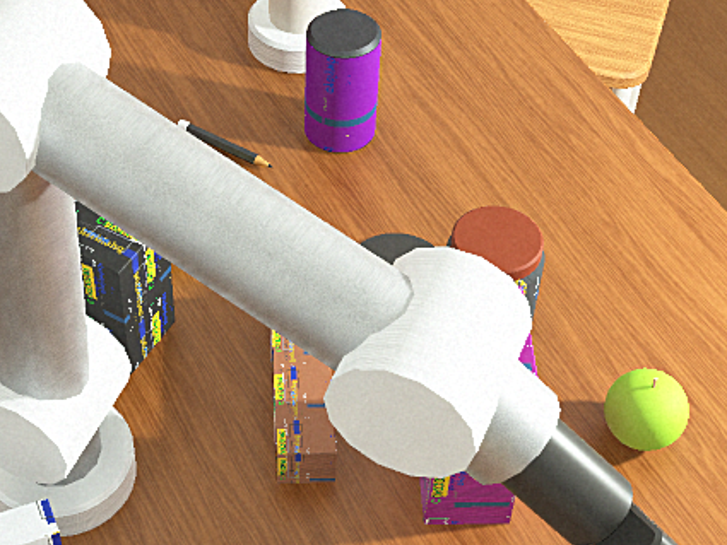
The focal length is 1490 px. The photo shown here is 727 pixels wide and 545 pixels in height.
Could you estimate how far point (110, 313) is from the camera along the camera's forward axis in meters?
1.15

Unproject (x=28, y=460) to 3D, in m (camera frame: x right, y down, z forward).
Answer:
(-0.234, 0.132, 1.033)

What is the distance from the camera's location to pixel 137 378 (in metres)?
1.20

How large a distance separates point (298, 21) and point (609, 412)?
1.655 ft

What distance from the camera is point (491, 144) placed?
4.573 feet

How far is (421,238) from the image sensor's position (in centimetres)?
131.1

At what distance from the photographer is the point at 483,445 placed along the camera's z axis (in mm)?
814

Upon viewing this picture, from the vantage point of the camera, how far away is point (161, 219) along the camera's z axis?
0.80 metres

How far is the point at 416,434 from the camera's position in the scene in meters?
0.80

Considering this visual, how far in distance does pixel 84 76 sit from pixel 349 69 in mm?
514

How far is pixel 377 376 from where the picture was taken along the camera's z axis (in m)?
0.77

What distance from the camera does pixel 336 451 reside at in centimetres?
111.0

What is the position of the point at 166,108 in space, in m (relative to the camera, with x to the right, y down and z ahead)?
(-0.186, -0.156, 1.408)

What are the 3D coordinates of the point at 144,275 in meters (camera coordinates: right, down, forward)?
(-0.169, 0.003, 1.146)
